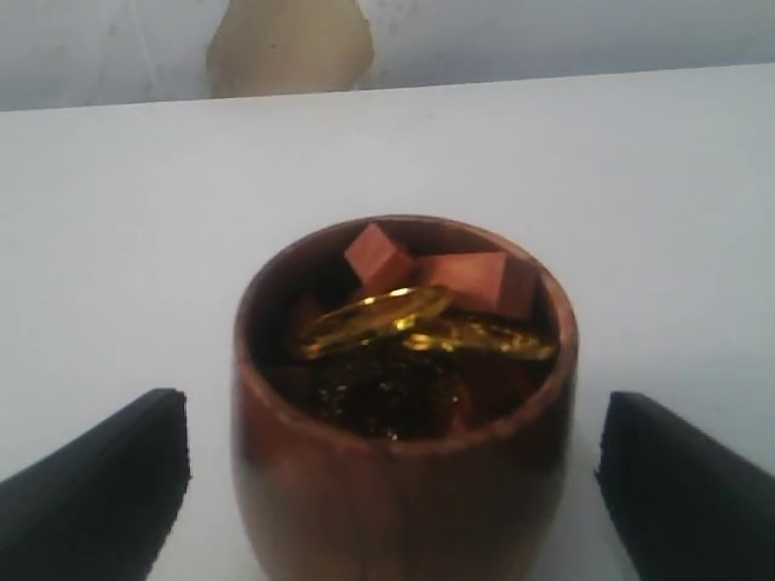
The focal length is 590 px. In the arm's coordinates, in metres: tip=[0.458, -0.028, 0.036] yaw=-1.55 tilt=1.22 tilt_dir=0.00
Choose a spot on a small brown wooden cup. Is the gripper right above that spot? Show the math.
Small brown wooden cup: pixel (406, 485)
Going straight down, the gripper lands at: (385, 551)
Gap right in the image ~ 0.002 m
Gap up in the image ~ -0.021 m (measured parallel to the ground, though from here the point appears above the landing spot)
Image right, in the arm's axes = (cos(yaw), sin(yaw)) = (cos(-1.55), sin(-1.55)) = (0.021, -1.000)
Image up, in the arm's axes = (-sin(yaw), cos(yaw)) = (1.000, 0.021)
Move = gap right * image right + gap up * image up = 0.002 * (0.021, -1.000) + (-0.021) * (1.000, 0.021) = (-0.021, -0.002) m
Goal = tip + move = (0.458, -0.028) + (-0.021, -0.002) = (0.437, -0.030) m
Distance to move = sqrt((-0.021)**2 + (-0.002)**2) = 0.021 m
Lined up (within 0.02 m)? 0.021 >= 0.02, so no
